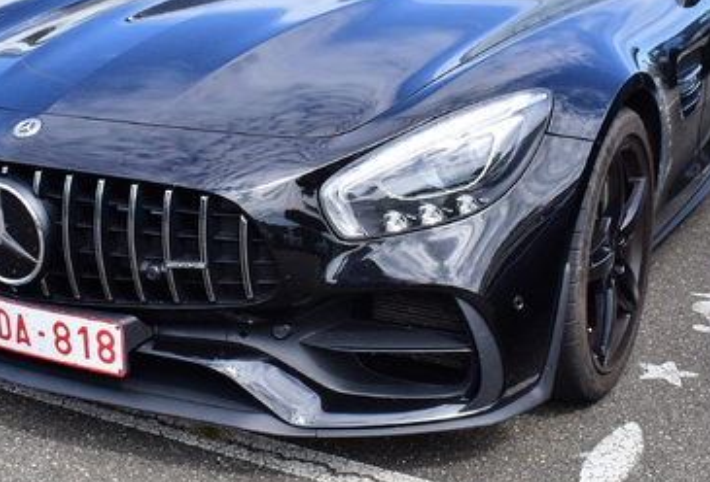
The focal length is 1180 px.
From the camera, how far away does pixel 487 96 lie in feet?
8.37

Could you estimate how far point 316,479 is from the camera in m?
2.57

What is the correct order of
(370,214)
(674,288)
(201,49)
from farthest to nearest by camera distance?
(674,288) → (201,49) → (370,214)

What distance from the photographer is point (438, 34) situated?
2880 mm

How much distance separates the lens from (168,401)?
2.46 meters

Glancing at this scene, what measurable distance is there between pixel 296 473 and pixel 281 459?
2.9 inches

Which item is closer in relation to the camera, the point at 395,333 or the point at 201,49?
the point at 395,333

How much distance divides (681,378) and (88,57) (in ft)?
5.73

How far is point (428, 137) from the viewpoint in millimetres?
2441

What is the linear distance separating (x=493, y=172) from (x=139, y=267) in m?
0.76

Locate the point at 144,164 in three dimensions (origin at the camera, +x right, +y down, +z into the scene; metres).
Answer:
(-0.43, -0.16, 2.42)

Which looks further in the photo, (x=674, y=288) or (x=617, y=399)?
(x=674, y=288)

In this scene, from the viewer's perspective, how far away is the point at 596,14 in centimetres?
307

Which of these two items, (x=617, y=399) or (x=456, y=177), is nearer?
(x=456, y=177)

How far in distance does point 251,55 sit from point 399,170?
0.62 meters

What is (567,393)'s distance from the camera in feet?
9.19

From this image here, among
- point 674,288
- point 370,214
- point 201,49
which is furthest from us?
point 674,288

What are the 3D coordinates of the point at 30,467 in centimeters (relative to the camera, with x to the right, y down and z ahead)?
(-71, 50, 259)

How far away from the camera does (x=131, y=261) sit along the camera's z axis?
2412 mm

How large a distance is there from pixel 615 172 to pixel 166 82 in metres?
1.10

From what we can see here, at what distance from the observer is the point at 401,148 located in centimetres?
242

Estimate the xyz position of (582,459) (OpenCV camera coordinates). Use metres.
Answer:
(0.51, 0.49, 2.69)

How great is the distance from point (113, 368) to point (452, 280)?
0.73 meters
